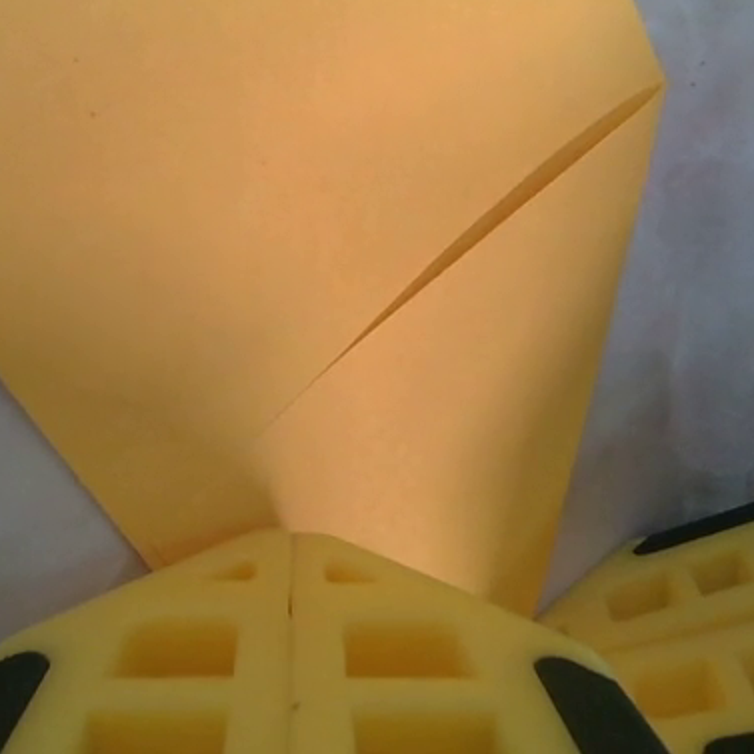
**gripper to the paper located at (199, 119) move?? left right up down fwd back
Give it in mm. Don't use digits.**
ten millimetres left, fifty millimetres up, sixteen millimetres forward

